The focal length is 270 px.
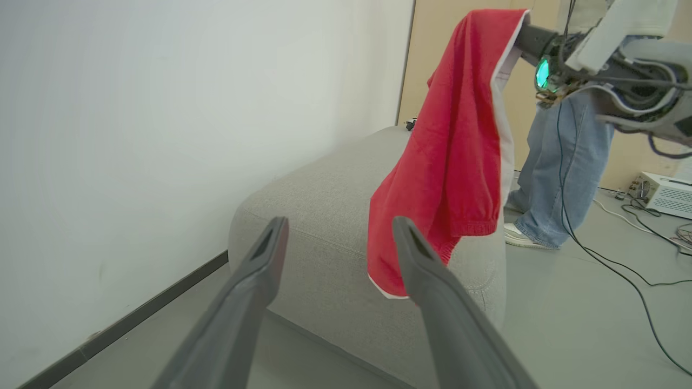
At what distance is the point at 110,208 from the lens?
58.4 centimetres

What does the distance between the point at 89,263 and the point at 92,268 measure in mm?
16

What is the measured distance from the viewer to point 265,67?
33.68 inches

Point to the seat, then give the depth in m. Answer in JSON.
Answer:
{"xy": [319, 210], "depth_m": 0.548}

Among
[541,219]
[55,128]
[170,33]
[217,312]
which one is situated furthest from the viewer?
[541,219]

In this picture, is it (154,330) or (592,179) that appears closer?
(154,330)

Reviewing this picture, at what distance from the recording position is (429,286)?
7.5 centimetres

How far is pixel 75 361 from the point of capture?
1.893ft

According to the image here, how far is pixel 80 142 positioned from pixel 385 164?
2.351 feet

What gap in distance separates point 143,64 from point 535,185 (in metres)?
1.279

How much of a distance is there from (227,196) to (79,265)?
41.2cm

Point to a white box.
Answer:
(667, 195)

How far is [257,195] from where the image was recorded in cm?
62.6

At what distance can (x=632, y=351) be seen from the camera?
2.233 ft

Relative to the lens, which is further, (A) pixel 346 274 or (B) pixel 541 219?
(B) pixel 541 219

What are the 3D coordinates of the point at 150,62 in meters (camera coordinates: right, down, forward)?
(-0.446, -0.325, 0.572)

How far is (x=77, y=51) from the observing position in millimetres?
460

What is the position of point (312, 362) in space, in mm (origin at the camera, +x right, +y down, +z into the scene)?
(-85, 393, 649)

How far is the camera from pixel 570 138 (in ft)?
2.693
